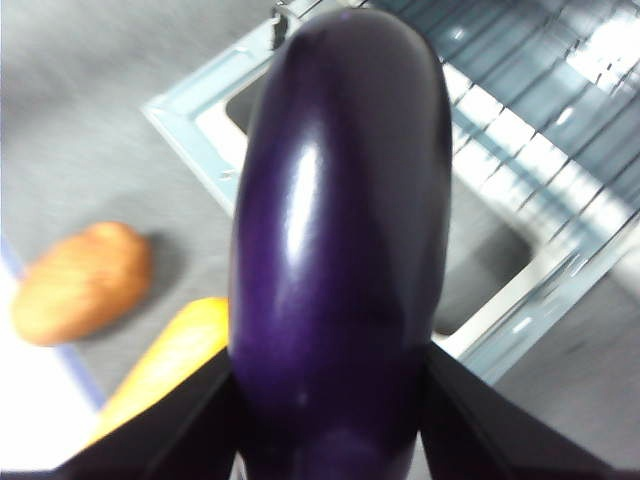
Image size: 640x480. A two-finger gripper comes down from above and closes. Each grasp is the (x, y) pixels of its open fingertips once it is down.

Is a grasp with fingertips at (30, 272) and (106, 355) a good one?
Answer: Yes

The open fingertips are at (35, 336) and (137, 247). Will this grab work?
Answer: No

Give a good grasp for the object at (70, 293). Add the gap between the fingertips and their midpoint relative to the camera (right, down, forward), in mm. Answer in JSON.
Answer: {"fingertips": [[96, 223], [125, 334]], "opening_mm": 84, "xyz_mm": [-147, 26, 306]}

